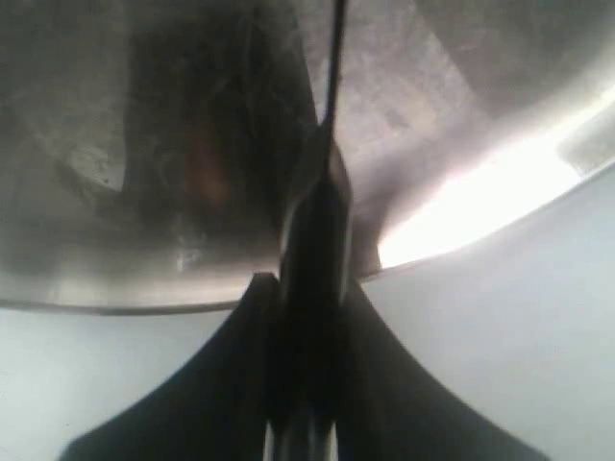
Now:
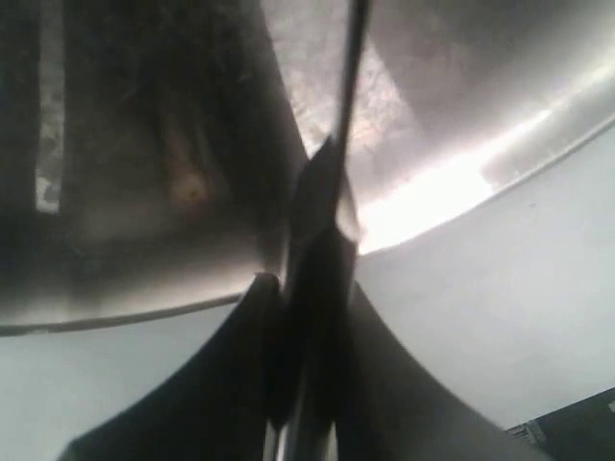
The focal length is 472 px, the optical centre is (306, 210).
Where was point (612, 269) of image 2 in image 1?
out of view
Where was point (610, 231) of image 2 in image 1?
out of view
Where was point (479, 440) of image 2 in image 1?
on the gripper
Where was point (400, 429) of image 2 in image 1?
on the gripper
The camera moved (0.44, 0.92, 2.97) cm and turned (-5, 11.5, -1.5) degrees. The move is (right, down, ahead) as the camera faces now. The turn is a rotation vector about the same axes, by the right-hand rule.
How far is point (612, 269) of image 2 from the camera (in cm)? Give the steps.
Same point in image 1: out of view, so can't triangulate
Depth by eye ≈ 19.9 cm
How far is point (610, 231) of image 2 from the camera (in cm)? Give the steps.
Same point in image 1: out of view, so can't triangulate
Depth by eye ≈ 17.8 cm
